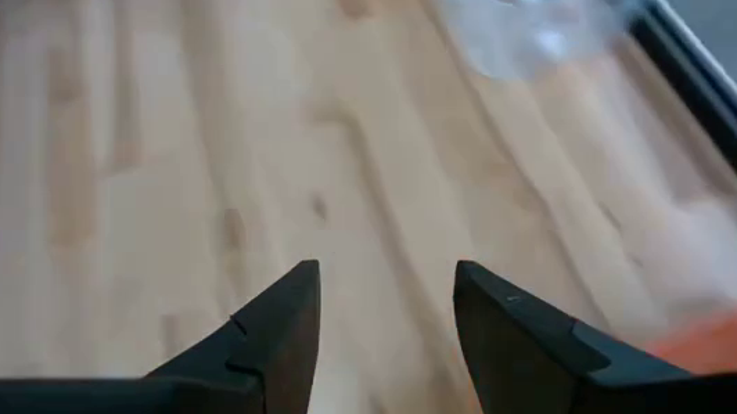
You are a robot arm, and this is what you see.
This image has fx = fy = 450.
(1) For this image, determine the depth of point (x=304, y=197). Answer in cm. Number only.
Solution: 33.3
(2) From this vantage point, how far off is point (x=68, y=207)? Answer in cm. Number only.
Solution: 35.0
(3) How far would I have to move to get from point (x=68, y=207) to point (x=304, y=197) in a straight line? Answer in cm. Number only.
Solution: 19.3
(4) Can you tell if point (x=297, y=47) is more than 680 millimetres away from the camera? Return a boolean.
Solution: False
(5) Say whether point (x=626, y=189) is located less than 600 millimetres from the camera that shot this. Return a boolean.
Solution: True
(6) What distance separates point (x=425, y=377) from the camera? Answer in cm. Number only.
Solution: 27.5
